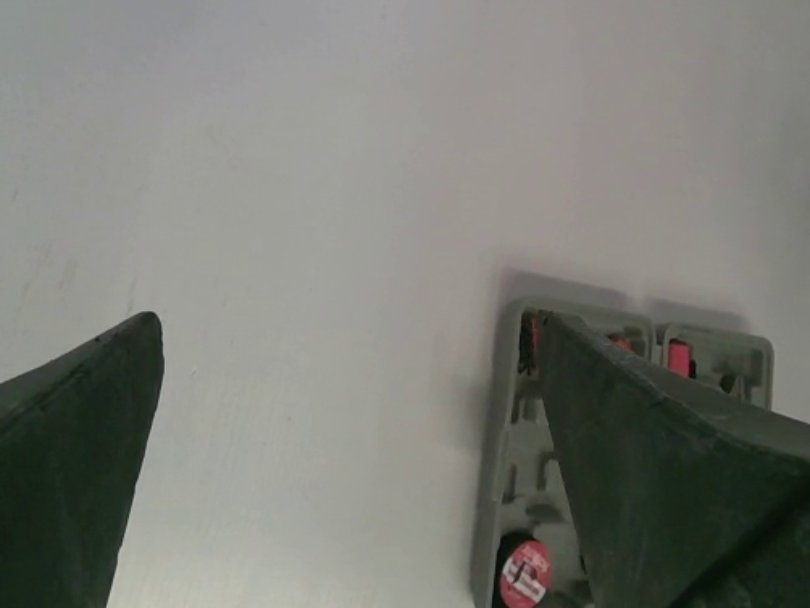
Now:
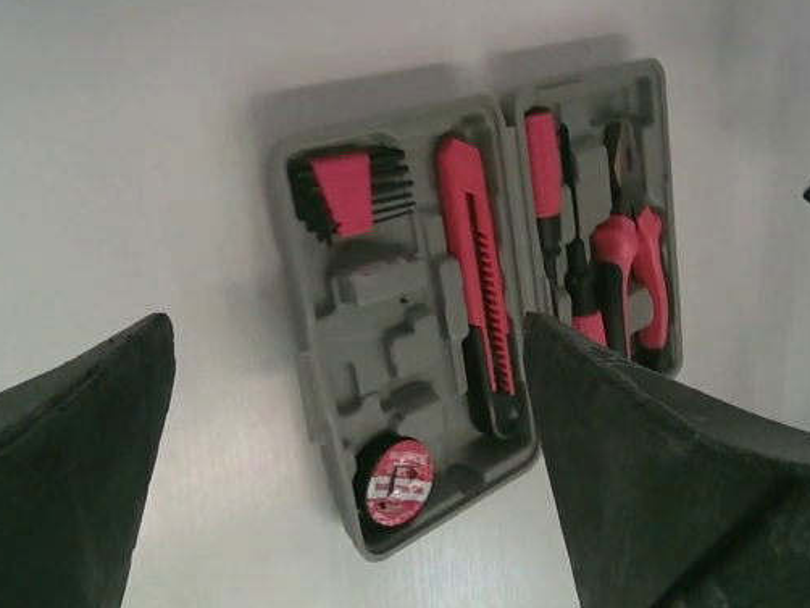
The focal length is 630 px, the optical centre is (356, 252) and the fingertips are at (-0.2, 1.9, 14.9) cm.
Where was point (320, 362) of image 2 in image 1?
[501, 456]
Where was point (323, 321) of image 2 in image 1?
[508, 427]
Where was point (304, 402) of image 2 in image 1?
[480, 479]
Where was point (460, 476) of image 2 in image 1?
[563, 602]
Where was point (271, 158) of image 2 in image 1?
[510, 308]
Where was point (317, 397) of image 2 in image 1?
[492, 480]
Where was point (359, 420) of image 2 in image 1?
[509, 511]
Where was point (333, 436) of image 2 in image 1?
[495, 513]
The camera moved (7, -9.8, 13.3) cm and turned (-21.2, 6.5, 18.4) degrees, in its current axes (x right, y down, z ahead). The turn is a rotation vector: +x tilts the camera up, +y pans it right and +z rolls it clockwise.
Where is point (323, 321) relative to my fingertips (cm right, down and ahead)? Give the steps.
Same point in image 1: (508, 427)
Lens distortion: small
Corrected for the turn = (508, 427) rotated by (21.2, -6.5, -18.4) degrees = (441, 149)
Disparity in y = 149 - 321 = -172 px
Pixels from centre = 149 - 252 = -103 px
Depth = (focal length * move down - pixels from centre * move ahead) / disparity = (630 * (-9.8) - (-103) * 13.3) / (-172) = (-6174 - (-1369.9)) / (-172) = -4804.1 / (-172) = 27.9 cm
Right of the camera = (x - centre x) * depth / focal length = (323 - 356) * 27.9 / 630 = -1.5 cm
Down from the camera = (y - centre y) * depth / focal length = (321 - 252) * 27.9 / 630 = 3.1 cm
Offset = (right, down, depth) - fingertips = (-1.5, 3.1, 27.9) - (-0.2, 1.9, 14.9) = (-1.3, 1.2, 13.0) cm
Between the fingers? no
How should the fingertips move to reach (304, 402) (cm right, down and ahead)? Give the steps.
Same point in image 1: (480, 479)
Lens distortion: small
Corrected for the turn = (480, 479) rotated by (21.2, -6.5, -18.4) degrees = (428, 203)
Disparity in y = 203 - 402 = -199 px
Pixels from centre = 203 - 252 = -49 px
Depth = (focal length * move down - pixels from centre * move ahead) / disparity = (630 * (-9.8) - (-49) * 13.3) / (-199) = (-6174 - (-651.7)) / (-199) = -5522.3 / (-199) = 27.8 cm
Right of the camera = (x - centre x) * depth / focal length = (304 - 356) * 27.8 / 630 = -2.3 cm
Down from the camera = (y - centre y) * depth / focal length = (402 - 252) * 27.8 / 630 = 6.6 cm
Offset = (right, down, depth) - fingertips = (-2.3, 6.6, 27.8) - (-0.2, 1.9, 14.9) = (-2.1, 4.7, 12.9) cm
Between the fingers? no
